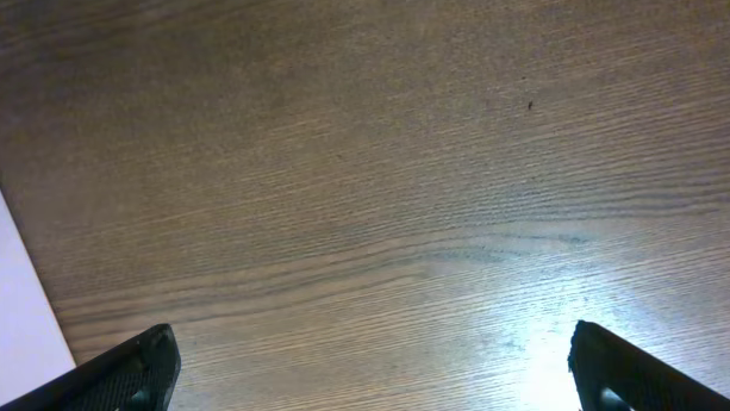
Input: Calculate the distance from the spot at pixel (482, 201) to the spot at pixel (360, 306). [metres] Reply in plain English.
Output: distance from the spot at pixel (482, 201) to the spot at pixel (360, 306) is roughly 0.096 m
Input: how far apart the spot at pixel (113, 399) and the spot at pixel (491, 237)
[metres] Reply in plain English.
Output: The direct distance between the spot at pixel (113, 399) and the spot at pixel (491, 237) works out to 0.197 m.
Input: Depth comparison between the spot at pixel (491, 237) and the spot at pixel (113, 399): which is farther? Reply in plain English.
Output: Comparing how far the spot at pixel (491, 237) and the spot at pixel (113, 399) are from the camera, the farther is the spot at pixel (491, 237).
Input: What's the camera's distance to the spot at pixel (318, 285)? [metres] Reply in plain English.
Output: Measured from the camera, the spot at pixel (318, 285) is 0.233 m away.
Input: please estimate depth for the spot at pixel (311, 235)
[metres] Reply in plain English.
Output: Along the camera's viewing axis, the spot at pixel (311, 235) is 0.228 m out.
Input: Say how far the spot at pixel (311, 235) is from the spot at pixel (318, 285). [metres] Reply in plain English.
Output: Between the spot at pixel (311, 235) and the spot at pixel (318, 285), the distance is 0.031 m.
